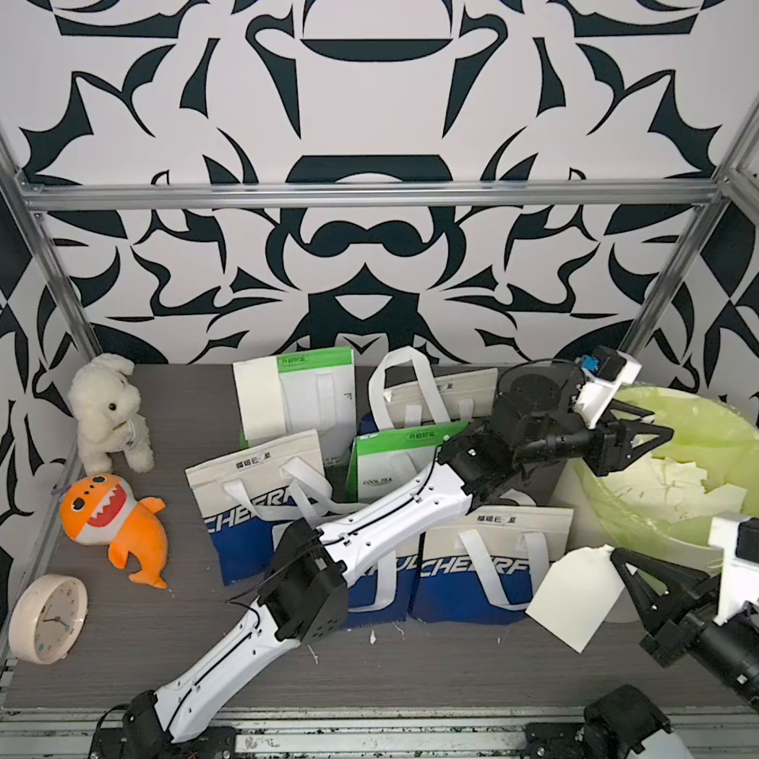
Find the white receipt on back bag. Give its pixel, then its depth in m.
(258, 382), 0.901 m
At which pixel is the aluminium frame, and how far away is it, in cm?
(727, 188), 92.6 cm
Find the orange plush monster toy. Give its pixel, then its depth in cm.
(97, 509), 90.4 cm
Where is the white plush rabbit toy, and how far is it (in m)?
(103, 402), 0.925 m
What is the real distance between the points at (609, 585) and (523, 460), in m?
0.17
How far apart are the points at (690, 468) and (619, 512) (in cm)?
26.3
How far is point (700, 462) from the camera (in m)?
0.82
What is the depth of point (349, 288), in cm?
114.6
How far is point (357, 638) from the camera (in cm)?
85.9
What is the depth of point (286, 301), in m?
1.16
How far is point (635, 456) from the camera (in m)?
0.67
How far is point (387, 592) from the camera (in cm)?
74.3
